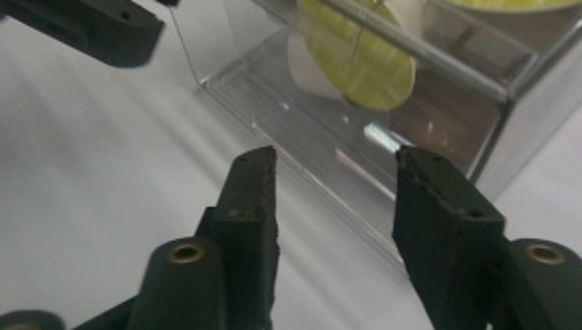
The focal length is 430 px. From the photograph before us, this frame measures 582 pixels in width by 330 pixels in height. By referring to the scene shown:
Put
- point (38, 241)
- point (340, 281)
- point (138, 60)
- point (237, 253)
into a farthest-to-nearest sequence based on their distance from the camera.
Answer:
point (38, 241) → point (340, 281) → point (138, 60) → point (237, 253)

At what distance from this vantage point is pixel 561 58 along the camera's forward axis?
9.2 cm

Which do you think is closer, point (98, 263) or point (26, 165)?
point (98, 263)

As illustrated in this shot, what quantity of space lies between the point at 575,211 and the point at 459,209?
0.15 meters

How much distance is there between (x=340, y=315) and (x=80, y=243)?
4.72 inches

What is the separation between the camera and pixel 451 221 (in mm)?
75

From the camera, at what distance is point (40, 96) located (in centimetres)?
25.0

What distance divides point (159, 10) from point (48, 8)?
17.3 centimetres

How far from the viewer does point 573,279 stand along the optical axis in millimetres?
63

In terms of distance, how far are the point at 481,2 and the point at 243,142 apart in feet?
0.42

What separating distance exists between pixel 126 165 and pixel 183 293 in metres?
0.17

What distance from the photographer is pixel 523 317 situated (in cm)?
6.1

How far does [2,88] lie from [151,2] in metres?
0.10

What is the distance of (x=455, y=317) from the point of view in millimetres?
78

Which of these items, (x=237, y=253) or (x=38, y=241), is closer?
(x=237, y=253)

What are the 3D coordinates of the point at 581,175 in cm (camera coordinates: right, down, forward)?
(13.3, 0.5, 19.5)

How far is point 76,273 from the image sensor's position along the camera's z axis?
18.9cm

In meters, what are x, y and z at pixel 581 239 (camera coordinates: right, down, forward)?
(0.122, 0.031, 0.179)

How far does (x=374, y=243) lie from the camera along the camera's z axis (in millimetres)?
185

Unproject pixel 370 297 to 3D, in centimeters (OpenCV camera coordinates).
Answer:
(3.2, 5.3, 17.3)

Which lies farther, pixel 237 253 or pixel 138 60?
pixel 138 60

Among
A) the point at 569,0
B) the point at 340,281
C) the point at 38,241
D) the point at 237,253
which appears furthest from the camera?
the point at 38,241

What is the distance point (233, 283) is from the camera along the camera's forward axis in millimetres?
78
